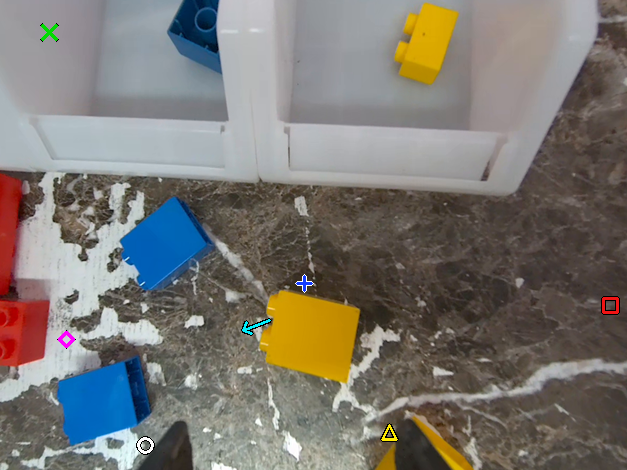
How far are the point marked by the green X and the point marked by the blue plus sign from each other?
The 3D distance between the point marked by the green X and the point marked by the blue plus sign comes to 17.8 centimeters.
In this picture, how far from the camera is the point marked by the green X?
The depth of the point marked by the green X is 17.2 centimeters.
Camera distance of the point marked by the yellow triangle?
The point marked by the yellow triangle sits 19.0 centimeters from the camera.
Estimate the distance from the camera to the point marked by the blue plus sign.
From the lens, the point marked by the blue plus sign is about 19.9 centimeters away.
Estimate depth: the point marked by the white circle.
From where the picture was taken, the point marked by the white circle is about 19.2 centimeters away.
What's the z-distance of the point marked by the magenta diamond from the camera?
Along the camera's viewing axis, the point marked by the magenta diamond is 19.9 centimeters out.
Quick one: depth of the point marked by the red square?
The scene depth at the point marked by the red square is 19.4 centimeters.
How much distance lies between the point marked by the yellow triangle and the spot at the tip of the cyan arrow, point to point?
Taking depth into account, the point marked by the yellow triangle and the spot at the tip of the cyan arrow are 9.2 centimeters apart.
